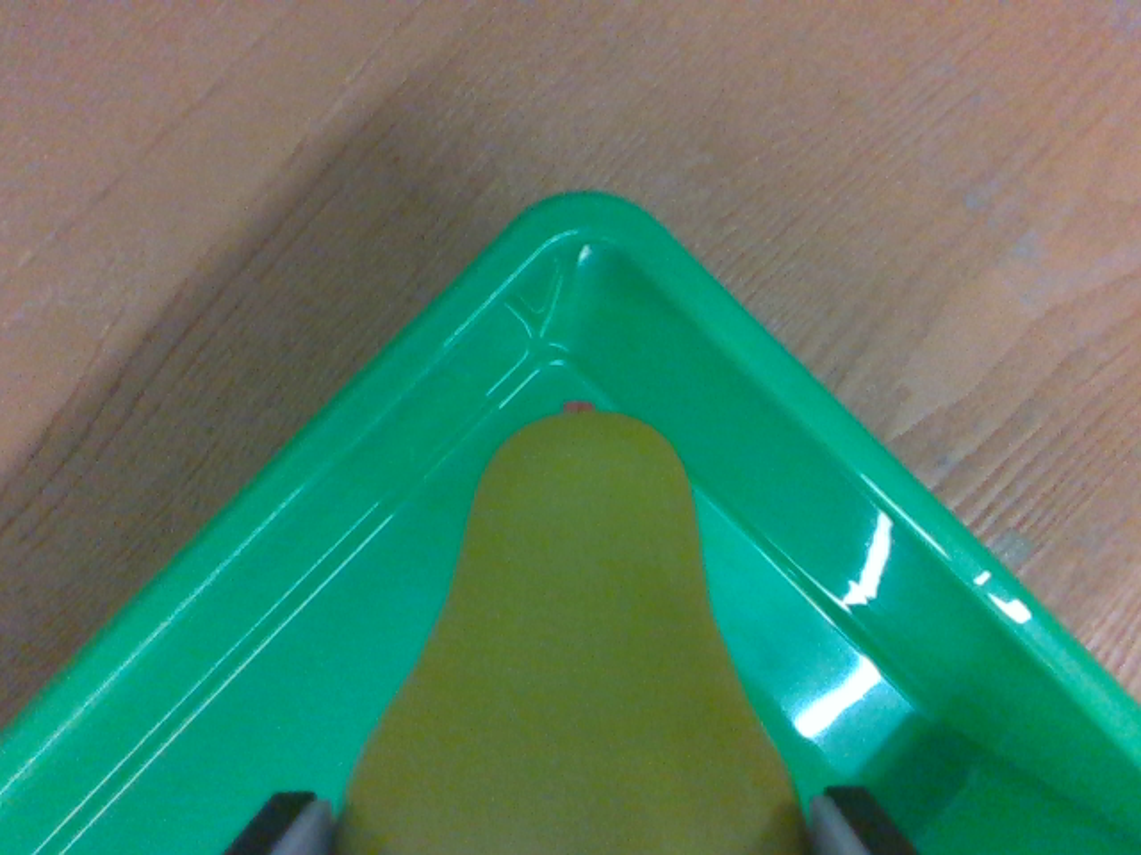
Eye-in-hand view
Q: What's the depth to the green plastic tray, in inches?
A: 15.8 inches
